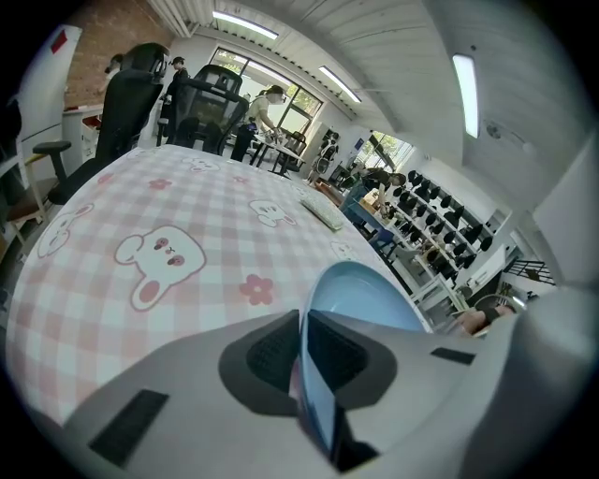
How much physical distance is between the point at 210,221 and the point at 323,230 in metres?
0.22

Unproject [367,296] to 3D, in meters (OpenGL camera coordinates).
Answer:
(0.094, -0.079, -0.177)

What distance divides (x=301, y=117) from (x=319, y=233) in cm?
467.4

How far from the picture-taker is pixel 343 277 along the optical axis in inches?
6.73

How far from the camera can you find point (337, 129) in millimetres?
3637

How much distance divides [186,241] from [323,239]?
0.23 m

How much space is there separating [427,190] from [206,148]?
313.9 cm

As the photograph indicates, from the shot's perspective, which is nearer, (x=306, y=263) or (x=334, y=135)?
(x=306, y=263)

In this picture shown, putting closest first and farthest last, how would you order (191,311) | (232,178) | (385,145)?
1. (191,311)
2. (232,178)
3. (385,145)

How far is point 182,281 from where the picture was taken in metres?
0.10

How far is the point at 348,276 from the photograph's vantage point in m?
0.17

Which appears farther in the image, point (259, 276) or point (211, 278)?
point (259, 276)

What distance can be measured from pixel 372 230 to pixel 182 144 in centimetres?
240.1

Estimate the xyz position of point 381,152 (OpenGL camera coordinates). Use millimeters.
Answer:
(2806, 2987, -3978)

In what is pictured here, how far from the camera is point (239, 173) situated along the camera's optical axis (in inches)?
12.40

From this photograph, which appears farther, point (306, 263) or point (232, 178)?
point (232, 178)

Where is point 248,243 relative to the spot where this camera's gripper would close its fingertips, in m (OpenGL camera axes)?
(-0.072, 0.048, -0.061)

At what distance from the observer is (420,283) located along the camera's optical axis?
2052 millimetres

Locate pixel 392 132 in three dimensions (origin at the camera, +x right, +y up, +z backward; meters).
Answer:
(2.445, 2.831, -2.758)

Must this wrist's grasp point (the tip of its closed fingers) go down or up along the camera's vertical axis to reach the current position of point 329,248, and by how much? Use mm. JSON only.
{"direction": "up", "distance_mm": 37}

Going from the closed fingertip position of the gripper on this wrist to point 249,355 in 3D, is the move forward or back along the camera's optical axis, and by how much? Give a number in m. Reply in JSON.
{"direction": "back", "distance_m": 0.059}

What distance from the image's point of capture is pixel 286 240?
0.707 feet

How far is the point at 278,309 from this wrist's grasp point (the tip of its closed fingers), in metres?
0.04

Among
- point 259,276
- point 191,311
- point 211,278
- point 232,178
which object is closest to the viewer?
point 191,311

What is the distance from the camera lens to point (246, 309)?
114mm

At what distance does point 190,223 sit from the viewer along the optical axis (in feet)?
0.47

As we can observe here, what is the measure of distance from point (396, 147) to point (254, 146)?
4.39 meters
